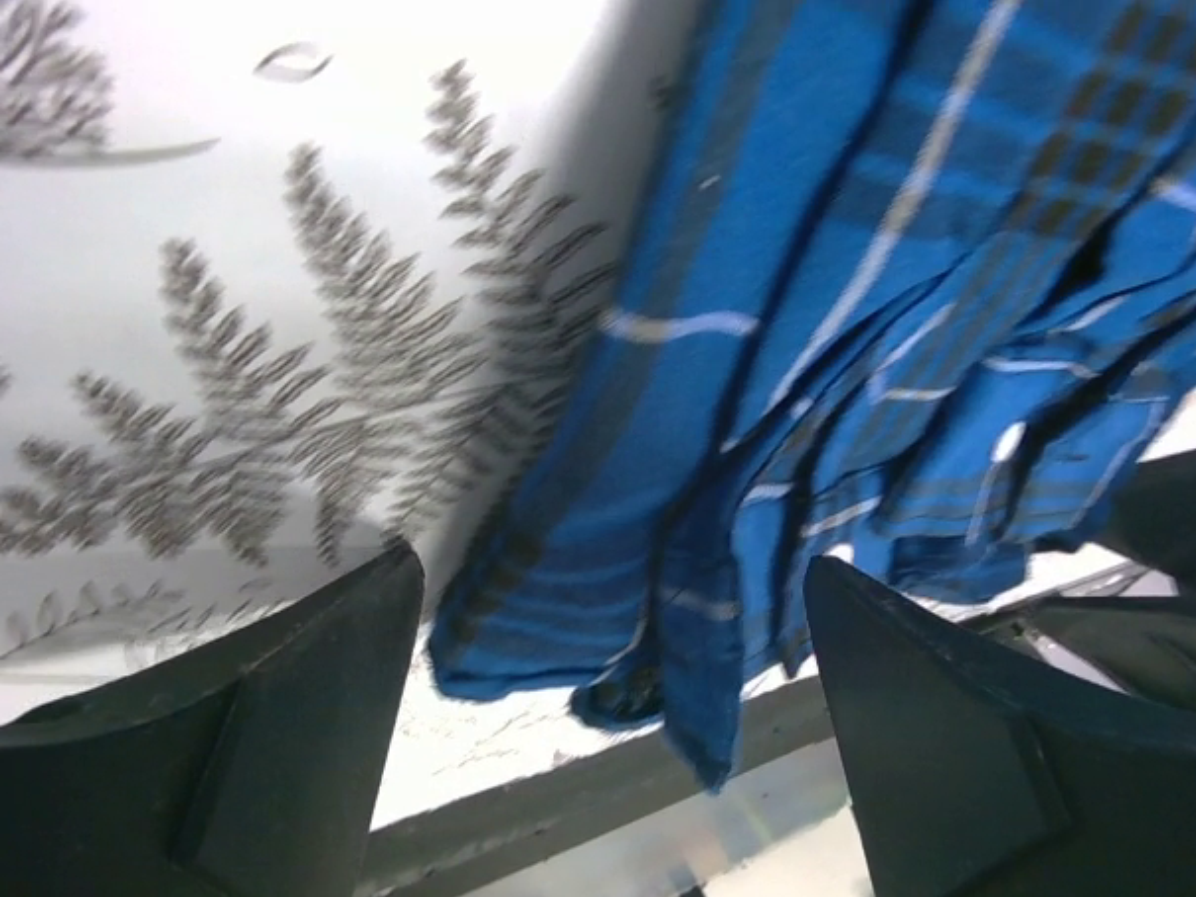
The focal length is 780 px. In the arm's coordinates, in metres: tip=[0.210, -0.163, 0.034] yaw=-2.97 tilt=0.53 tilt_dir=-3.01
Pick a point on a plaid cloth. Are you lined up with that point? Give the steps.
Plaid cloth: at (945, 251)
Where the gripper would land: (610, 571)
Offset right in the picture ≈ 0.065 m
Offset up in the picture ≈ 0.051 m
Picture right, in the arm's axes = (cos(yaw), sin(yaw)) = (cos(-2.97), sin(-2.97)) = (-0.985, -0.171)
Picture up, in the arm's axes = (-sin(yaw), cos(yaw)) = (0.171, -0.985)
Move = offset right × picture right + offset up × picture up = 0.065 × (-0.985, -0.171) + 0.051 × (0.171, -0.985) = (-0.055, -0.061) m
New position = tip + move = (0.210, -0.163) + (-0.055, -0.061) = (0.155, -0.224) m
Distance to move = √((-0.055)² + (-0.061)²) = 0.082 m
Lined up (within 0.02 m)? 0.082 ≥ 0.02, so no
